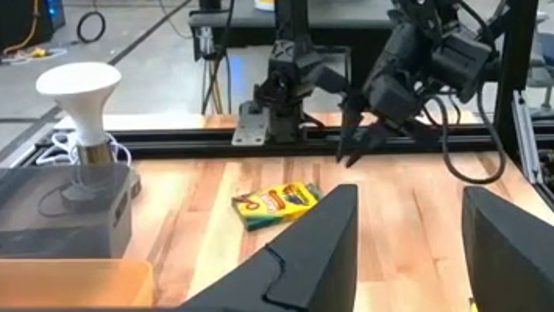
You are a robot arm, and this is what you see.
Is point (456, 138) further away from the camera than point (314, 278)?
Yes

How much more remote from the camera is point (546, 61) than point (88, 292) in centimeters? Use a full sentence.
Depth-wise, point (546, 61) exceeds point (88, 292) by 184.8 centimetres.

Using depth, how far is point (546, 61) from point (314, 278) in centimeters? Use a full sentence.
distance from point (546, 61) to point (314, 278) is roughly 271.2 centimetres

